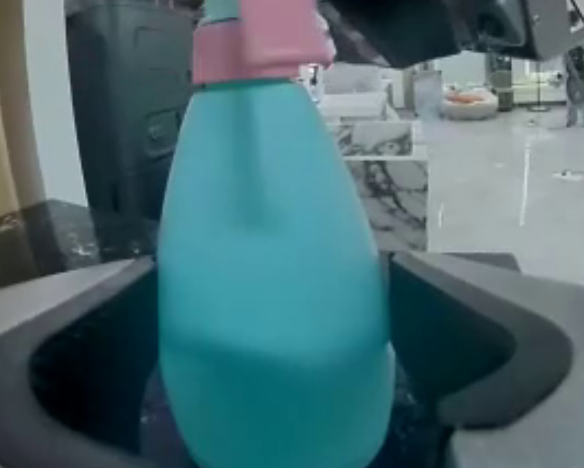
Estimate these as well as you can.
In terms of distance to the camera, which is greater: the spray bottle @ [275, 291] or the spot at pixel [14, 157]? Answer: the spot at pixel [14, 157]
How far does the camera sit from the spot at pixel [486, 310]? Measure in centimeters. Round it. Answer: about 6 centimeters
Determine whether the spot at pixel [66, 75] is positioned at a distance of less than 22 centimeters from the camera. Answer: no
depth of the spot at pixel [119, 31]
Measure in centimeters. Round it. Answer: about 69 centimeters
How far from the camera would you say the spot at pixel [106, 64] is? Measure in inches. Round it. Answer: about 27 inches
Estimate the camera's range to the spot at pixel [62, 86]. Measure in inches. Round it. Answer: about 21 inches
